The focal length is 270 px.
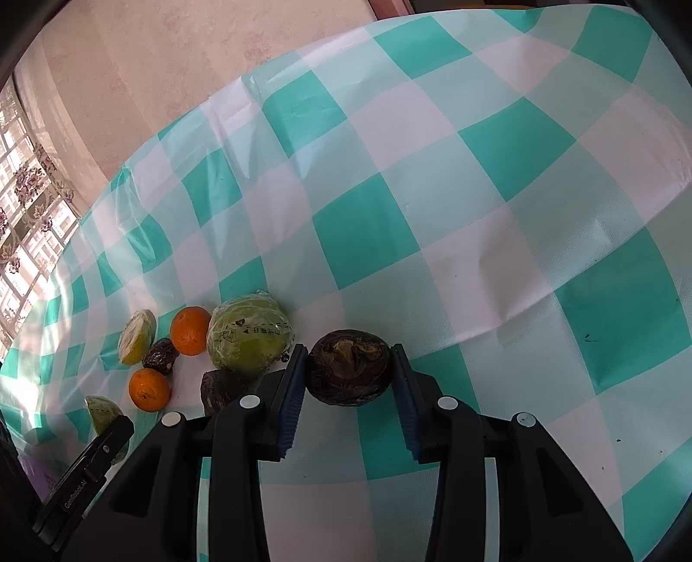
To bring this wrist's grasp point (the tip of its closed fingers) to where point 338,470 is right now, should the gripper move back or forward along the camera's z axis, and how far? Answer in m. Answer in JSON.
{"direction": "back", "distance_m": 0.024}

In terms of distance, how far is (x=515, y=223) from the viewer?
0.12 metres

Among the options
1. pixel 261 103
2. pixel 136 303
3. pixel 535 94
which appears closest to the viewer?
pixel 535 94

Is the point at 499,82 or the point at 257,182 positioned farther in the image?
the point at 257,182

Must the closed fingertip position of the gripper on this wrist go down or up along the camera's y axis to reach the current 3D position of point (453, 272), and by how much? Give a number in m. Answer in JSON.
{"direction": "up", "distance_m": 0.045}

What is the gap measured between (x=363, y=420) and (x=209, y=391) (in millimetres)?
88

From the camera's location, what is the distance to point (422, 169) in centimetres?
14.8

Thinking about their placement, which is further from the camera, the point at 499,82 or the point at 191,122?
the point at 191,122

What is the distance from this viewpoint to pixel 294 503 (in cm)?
9.9

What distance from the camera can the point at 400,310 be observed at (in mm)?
144

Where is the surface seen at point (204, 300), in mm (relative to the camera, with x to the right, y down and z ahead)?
(-139, 13, 232)

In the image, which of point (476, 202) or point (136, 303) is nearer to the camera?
point (476, 202)

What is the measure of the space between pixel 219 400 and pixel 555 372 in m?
0.17

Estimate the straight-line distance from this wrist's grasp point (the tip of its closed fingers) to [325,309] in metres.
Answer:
0.05

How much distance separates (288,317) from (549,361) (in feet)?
0.52

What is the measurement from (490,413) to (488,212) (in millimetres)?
104

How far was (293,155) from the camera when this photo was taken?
7.39 inches

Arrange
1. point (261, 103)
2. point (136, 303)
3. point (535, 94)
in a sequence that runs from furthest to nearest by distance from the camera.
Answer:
1. point (136, 303)
2. point (261, 103)
3. point (535, 94)

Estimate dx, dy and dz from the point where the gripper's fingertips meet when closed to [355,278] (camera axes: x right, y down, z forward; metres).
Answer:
(0.003, -0.042, 0.036)

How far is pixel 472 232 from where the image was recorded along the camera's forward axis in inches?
5.32

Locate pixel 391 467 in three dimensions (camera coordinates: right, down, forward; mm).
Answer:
(19, 81, 99)

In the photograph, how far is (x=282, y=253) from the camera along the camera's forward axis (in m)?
0.20

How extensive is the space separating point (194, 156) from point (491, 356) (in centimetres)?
28.2

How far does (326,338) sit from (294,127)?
16.5 cm

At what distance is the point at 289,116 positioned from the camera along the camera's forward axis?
0.18m

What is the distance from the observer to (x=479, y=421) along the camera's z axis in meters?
0.06

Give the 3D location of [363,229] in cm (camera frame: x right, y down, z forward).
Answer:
(1.0, -3.6, 16.4)
